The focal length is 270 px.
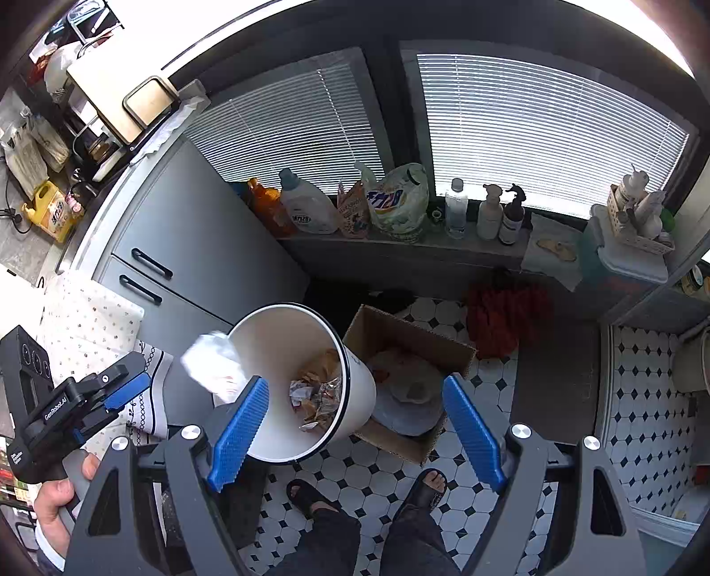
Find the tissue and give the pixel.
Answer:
(212, 363)

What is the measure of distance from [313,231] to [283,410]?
0.557m

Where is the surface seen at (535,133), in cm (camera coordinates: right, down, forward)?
(40.1, -35.4, 44.2)

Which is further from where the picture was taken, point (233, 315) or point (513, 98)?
point (233, 315)

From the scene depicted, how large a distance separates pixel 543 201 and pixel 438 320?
23.74 inches

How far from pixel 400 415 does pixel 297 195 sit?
2.421ft

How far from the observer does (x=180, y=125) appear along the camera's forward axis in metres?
0.446

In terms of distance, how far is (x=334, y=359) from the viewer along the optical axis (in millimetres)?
548

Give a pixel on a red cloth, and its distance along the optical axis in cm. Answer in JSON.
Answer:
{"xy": [501, 314], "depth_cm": 77.4}

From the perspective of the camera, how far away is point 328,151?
68.1cm

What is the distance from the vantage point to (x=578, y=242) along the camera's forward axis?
0.603 m

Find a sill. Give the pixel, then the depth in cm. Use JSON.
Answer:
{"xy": [398, 243], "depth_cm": 78.0}

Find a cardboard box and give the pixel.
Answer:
(398, 332)

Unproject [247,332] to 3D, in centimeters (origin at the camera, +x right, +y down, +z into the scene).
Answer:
(-18.1, 7.4, 43.2)

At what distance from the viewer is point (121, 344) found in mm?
382

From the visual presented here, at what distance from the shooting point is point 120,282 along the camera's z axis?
15.93 inches

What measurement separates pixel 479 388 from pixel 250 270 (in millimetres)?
878

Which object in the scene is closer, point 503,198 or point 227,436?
point 227,436

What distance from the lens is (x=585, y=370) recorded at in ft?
2.444

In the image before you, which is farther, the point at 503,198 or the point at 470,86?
the point at 503,198

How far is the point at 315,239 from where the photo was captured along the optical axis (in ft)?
2.850
